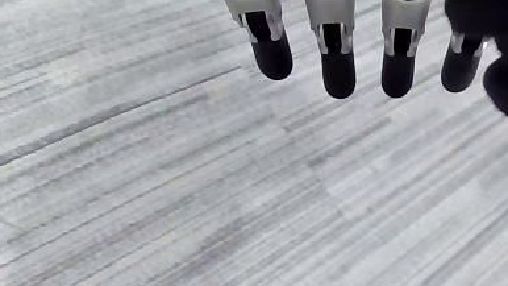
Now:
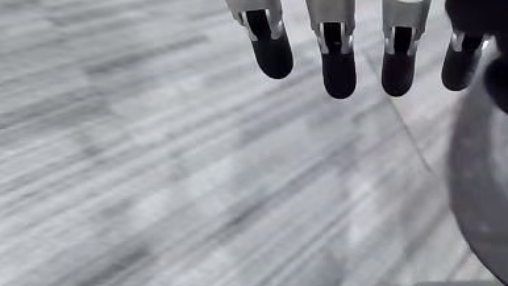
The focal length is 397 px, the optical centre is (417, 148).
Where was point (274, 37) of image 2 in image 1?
on the gripper
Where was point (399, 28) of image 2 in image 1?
on the gripper
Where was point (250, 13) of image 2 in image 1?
on the gripper
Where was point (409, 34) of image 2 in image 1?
on the gripper
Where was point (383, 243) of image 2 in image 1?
out of view
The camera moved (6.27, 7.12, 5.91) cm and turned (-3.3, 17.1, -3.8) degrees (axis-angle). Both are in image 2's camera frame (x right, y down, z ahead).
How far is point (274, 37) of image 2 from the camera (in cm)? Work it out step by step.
Same point in image 1: it moves with the camera, so can't triangulate
Depth ≈ 15.1 cm
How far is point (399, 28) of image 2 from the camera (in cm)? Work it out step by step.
Same point in image 1: it moves with the camera, so can't triangulate
Depth ≈ 14.3 cm
